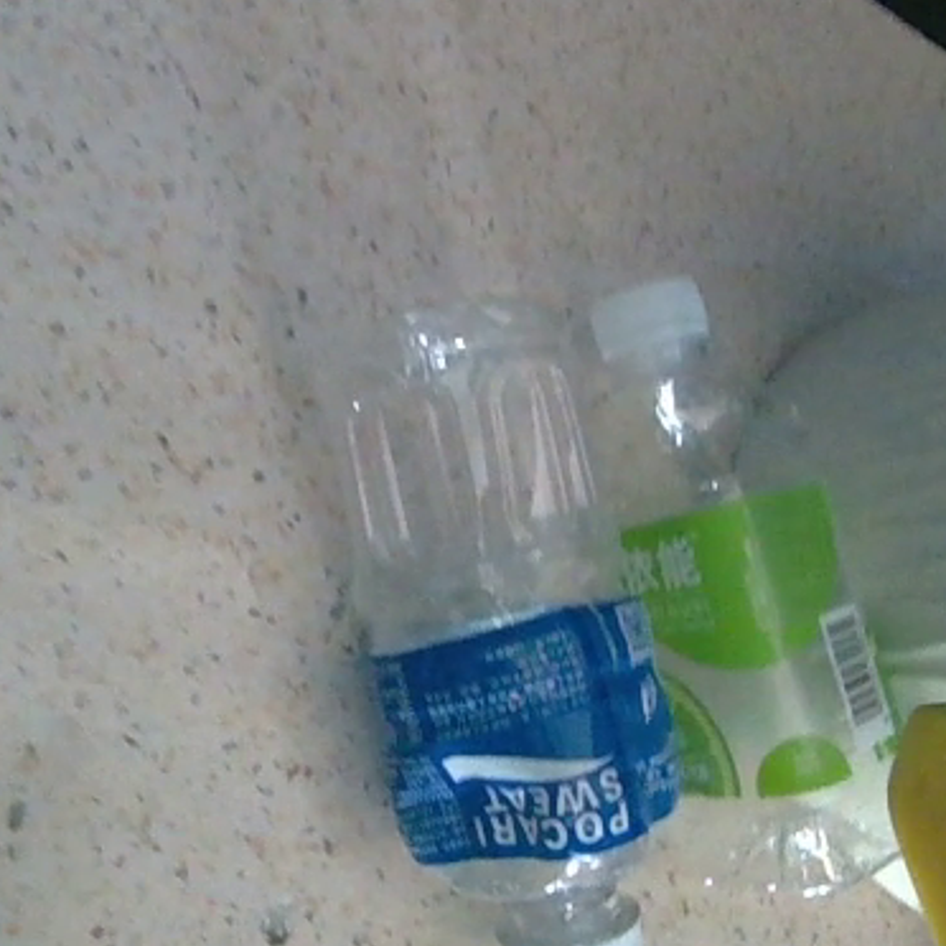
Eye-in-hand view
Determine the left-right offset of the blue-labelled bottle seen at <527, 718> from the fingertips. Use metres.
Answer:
right 0.026
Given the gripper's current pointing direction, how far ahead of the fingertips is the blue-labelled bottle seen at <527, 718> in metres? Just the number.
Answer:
0.083
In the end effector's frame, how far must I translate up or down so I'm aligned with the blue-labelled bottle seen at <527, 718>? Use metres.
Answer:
down 0.080
